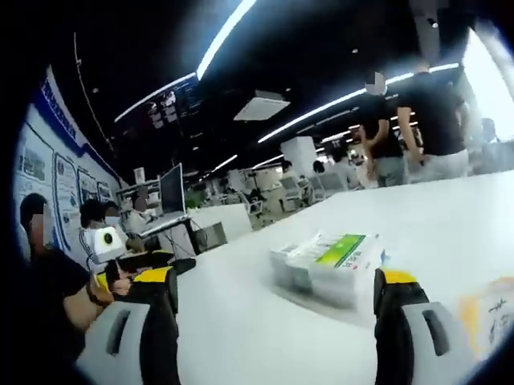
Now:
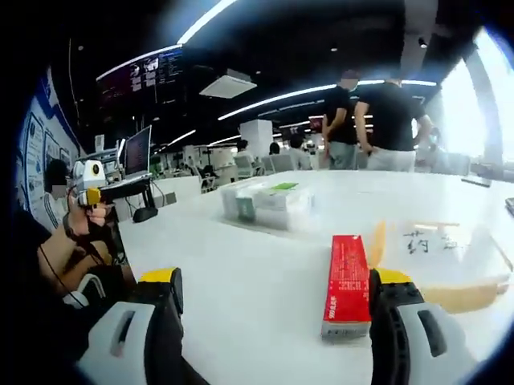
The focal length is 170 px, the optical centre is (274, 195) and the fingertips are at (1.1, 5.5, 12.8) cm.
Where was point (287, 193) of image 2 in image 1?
[351, 264]
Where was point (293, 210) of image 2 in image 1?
[361, 287]
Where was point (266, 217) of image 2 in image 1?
[326, 292]
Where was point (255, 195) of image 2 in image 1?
[312, 265]
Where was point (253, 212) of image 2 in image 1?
[309, 283]
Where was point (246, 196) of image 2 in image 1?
[301, 267]
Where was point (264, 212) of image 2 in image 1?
[324, 286]
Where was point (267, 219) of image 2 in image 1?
[328, 294]
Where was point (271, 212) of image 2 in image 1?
[332, 287]
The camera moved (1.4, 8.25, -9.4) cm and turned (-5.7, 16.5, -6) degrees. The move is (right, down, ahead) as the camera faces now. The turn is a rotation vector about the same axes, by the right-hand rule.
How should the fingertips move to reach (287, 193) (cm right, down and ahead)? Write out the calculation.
In image 1: (351, 264)
Lens distortion: too large to triangulate
Estimated depth ≈ 31.9 cm
Right of the camera = (x − centre x) × depth ÷ focal length = (287 − 274) × 31.9 ÷ 170 = 2.4 cm
Down from the camera = (y − centre y) × depth ÷ focal length = (193 − 195) × 31.9 ÷ 170 = -0.4 cm
From the fingertips = (right, down, depth) − fingertips = (2.4, -0.4, 31.9) − (1.1, 5.5, 12.8) = (1.3, -5.9, 19.1) cm
Between the fingers? no
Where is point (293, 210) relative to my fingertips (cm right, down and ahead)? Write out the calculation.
In image 1: (361, 287)
Lens distortion: too large to triangulate
Estimated depth ≈ 31.8 cm
Right of the camera = (x − centre x) × depth ÷ focal length = (293 − 274) × 31.8 ÷ 170 = 3.6 cm
Down from the camera = (y − centre y) × depth ÷ focal length = (210 − 195) × 31.8 ÷ 170 = 2.8 cm
From the fingertips = (right, down, depth) − fingertips = (3.6, 2.8, 31.8) − (1.1, 5.5, 12.8) = (2.5, -2.7, 19.0) cm
Between the fingers? no
